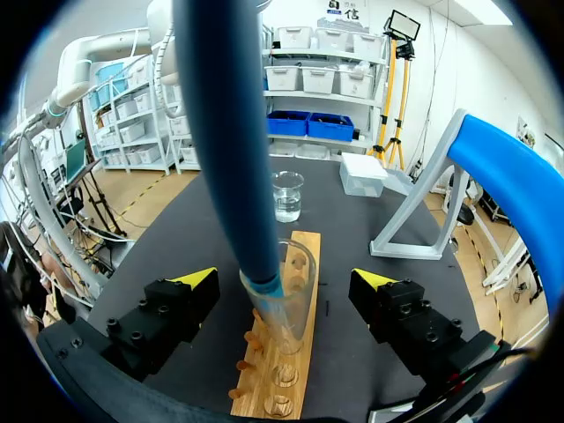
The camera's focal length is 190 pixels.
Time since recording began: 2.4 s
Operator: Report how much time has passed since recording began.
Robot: 2.4 s
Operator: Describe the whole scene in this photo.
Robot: A robot gripper with black and yellow fingers is over a dark tabletop in a bright lab or workshop. On the table are a wooden rack with pegs, clear cups or beakers, a white container and a stand with a blue curved top. Shelves of white and blue bins, a yellow tripod and other equipment fill the background.
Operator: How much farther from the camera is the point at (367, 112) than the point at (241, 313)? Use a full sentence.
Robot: Measured from the camera, the point at (367, 112) sits behind the point at (241, 313) by 161.8 centimeters.
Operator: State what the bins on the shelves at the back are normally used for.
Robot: They are normally used for storing and organising items.
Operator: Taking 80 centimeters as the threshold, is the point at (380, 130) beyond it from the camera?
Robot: yep
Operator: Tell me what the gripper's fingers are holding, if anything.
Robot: Nothing; the fingers are open.
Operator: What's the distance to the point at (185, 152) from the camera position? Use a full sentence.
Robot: Looking through the camera, the point at (185, 152) is about 204.3 centimeters away.
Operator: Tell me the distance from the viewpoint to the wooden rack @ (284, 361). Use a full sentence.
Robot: The depth of the wooden rack @ (284, 361) is 10.9 centimeters.
